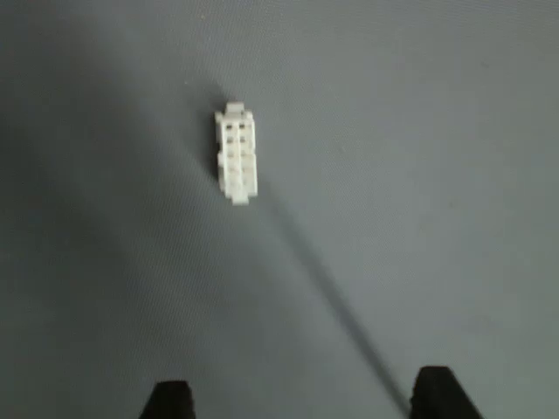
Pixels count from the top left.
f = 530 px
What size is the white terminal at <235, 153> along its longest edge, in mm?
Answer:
34 millimeters.
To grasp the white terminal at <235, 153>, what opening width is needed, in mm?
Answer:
12 millimeters.
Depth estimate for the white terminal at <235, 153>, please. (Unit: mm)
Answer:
165 millimeters.
